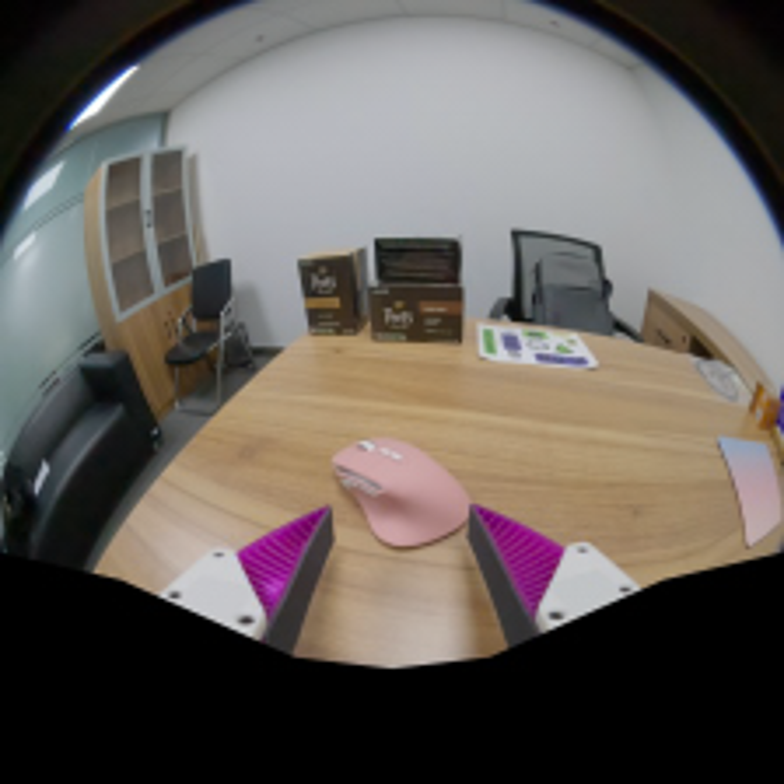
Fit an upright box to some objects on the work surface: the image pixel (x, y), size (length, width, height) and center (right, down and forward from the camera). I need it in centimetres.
pink computer mouse: [404, 495]; [9.9, 7.3, 4.3]; [0.8, 7.6, 23.5] cm

